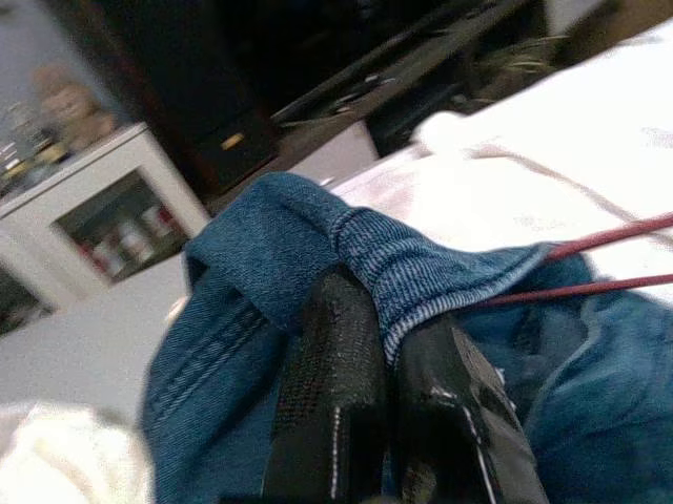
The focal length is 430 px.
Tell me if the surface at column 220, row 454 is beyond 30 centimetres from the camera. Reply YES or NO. NO
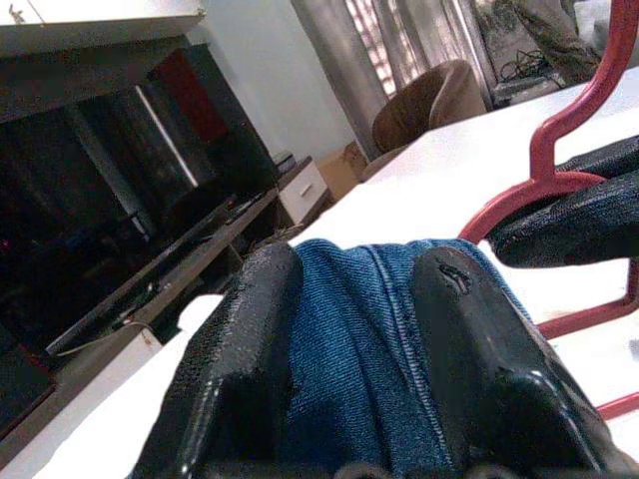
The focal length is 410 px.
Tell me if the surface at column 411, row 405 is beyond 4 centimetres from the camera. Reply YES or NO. YES
